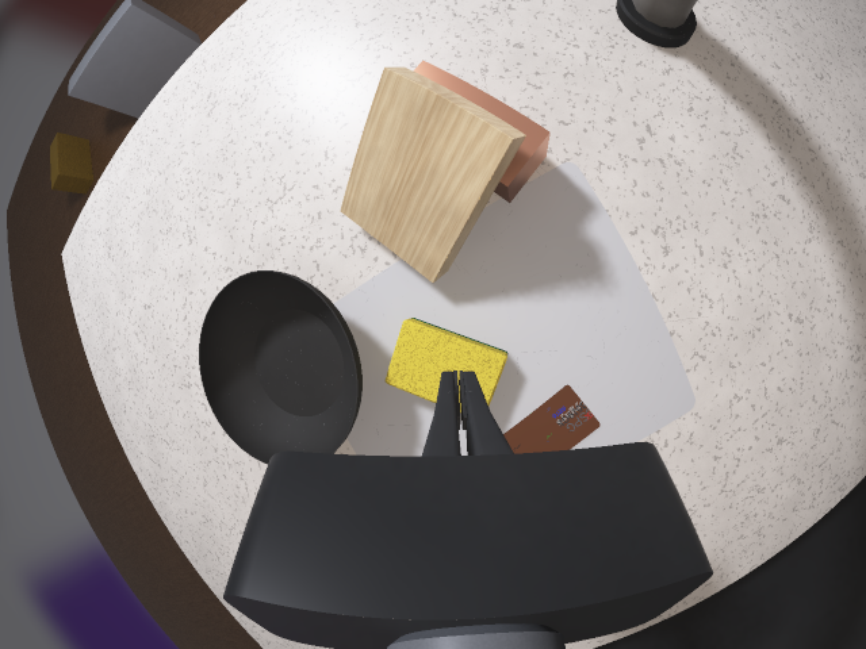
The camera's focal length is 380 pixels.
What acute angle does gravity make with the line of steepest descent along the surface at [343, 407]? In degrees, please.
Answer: 51°
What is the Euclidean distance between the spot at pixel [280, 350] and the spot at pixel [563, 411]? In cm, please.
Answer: 30 cm
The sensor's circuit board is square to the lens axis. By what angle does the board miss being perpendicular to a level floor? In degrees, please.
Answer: 76°
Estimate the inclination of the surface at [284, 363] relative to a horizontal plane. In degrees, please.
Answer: 0°
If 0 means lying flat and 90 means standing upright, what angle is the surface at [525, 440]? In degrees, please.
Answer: 0°
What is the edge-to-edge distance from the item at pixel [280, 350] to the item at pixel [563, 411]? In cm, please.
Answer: 13 cm
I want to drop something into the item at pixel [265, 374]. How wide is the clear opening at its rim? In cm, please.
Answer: 19 cm
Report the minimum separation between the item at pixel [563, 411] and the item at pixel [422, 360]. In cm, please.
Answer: 3 cm
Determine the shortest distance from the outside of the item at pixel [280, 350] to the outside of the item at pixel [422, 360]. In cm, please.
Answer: 2 cm
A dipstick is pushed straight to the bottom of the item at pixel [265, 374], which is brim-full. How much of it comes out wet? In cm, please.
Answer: 5 cm
